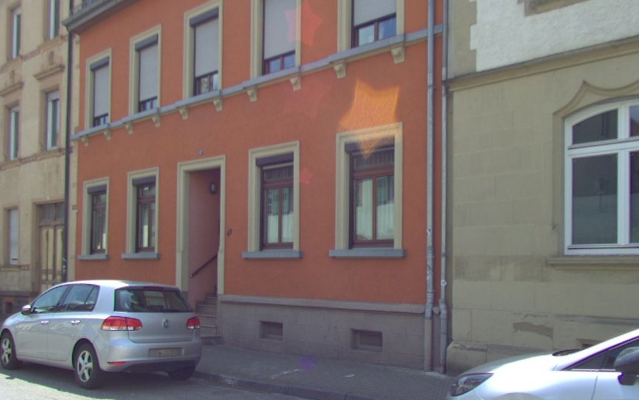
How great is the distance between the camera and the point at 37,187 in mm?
18208

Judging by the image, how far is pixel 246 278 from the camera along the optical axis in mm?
11851

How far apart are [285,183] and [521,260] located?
4963 millimetres

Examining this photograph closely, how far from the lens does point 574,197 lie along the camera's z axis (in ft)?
26.2

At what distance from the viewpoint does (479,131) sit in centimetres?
865

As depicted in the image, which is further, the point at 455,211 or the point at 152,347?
the point at 455,211

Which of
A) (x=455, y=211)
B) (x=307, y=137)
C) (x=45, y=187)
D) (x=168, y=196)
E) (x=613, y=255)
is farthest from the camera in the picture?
(x=45, y=187)

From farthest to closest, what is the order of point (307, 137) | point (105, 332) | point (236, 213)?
point (236, 213)
point (307, 137)
point (105, 332)

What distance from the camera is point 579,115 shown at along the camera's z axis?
26.6 feet

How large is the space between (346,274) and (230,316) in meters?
3.03

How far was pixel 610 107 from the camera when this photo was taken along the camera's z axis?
788 centimetres

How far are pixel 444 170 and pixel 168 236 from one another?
7090 mm

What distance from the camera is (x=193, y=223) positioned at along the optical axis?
13577mm

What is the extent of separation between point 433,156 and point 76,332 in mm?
5762

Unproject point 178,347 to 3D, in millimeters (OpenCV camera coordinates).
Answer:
(-1959, 1993, 8160)

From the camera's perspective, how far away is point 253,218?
11.9 metres

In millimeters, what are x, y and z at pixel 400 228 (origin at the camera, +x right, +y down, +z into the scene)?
(1279, 445, 9600)

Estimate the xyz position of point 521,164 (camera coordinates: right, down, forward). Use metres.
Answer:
(2.70, -0.45, 8.23)

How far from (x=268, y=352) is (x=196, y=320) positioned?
283 cm

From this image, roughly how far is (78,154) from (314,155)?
8.82 m

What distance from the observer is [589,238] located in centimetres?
789

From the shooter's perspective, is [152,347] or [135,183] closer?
[152,347]

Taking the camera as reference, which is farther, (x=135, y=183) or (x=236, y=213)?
(x=135, y=183)
